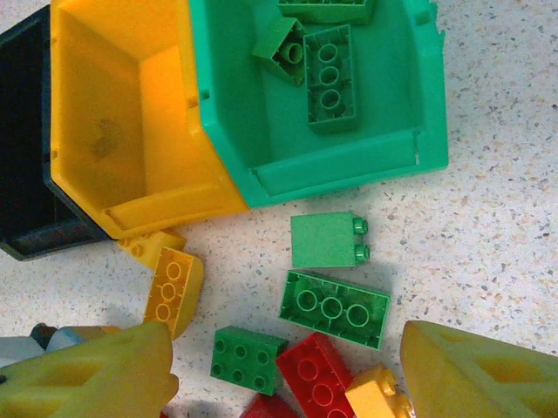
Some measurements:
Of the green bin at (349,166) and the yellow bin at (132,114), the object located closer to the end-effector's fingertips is the green bin.
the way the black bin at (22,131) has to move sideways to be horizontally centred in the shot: right.
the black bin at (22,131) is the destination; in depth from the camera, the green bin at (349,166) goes farther
